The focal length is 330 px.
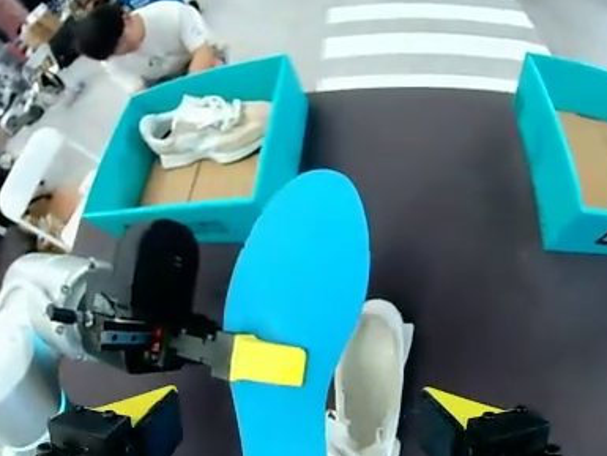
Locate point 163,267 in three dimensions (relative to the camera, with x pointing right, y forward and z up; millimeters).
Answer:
(-100, 221, -26)

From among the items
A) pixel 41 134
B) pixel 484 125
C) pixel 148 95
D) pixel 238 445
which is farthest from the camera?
pixel 41 134

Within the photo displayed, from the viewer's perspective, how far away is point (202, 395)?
1.536ft

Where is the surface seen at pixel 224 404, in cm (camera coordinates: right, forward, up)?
(-12.4, 45.3, -27.1)

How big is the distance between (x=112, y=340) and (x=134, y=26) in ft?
4.32

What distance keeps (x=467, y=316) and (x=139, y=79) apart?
1525mm

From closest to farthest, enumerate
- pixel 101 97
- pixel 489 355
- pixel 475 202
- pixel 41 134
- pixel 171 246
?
pixel 171 246, pixel 489 355, pixel 475 202, pixel 41 134, pixel 101 97

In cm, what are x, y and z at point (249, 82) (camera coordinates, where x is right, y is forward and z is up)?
(-9.8, 57.7, 27.4)

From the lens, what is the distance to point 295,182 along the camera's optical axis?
23.2 centimetres

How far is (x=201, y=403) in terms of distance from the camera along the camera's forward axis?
0.46m

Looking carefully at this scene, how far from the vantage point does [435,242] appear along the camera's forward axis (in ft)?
1.54

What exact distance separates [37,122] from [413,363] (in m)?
4.61

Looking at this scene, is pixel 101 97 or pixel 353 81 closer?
pixel 353 81

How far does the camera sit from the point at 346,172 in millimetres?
557

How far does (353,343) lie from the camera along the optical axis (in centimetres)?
37.1

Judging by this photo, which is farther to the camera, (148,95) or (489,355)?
(148,95)

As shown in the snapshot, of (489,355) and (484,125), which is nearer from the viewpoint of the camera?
(489,355)

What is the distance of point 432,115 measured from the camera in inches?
22.01

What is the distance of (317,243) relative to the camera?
0.20 meters

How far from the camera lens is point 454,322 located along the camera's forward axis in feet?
1.37

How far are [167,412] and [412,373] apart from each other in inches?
15.78

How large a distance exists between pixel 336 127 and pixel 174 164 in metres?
0.34

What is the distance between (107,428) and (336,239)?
0.16 meters
